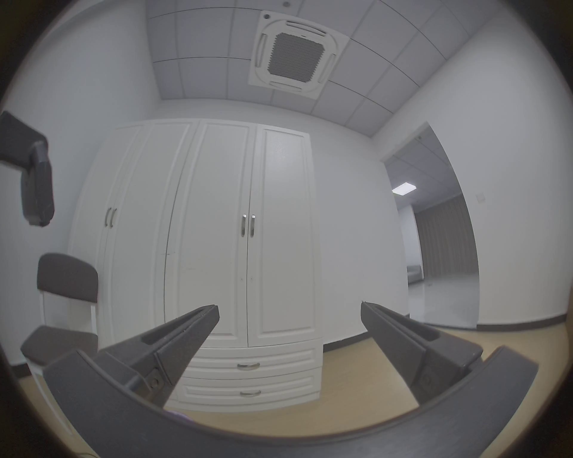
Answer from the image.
the spot at pixel (x=348, y=139) depth estimate = 2.06 m.
range delta the spot at pixel (x=373, y=216) minus the spot at pixel (x=152, y=250) = 1.18 m.
the spot at pixel (x=243, y=179)/the spot at pixel (x=297, y=111) closer to camera = The spot at pixel (x=243, y=179).
